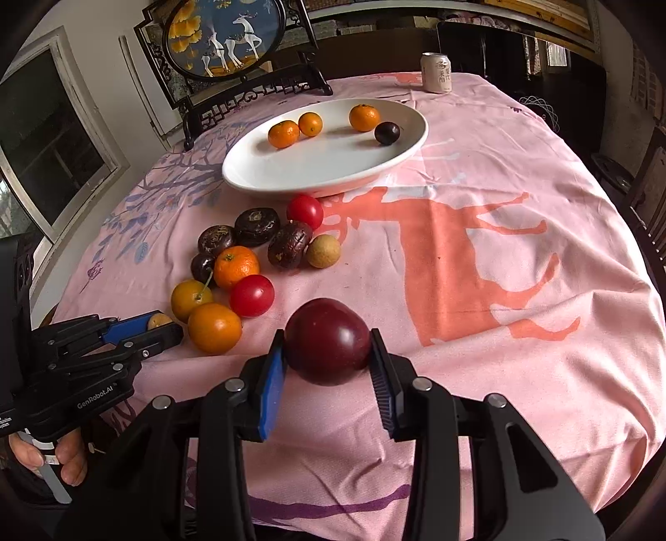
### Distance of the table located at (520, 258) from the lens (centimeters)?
Roughly 15.3 cm.

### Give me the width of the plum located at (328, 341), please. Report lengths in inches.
1.4 in

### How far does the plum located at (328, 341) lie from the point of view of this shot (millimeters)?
It's roughly 95 mm from the lens.

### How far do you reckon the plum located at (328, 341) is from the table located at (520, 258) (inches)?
About 6.2 in, straight-line.

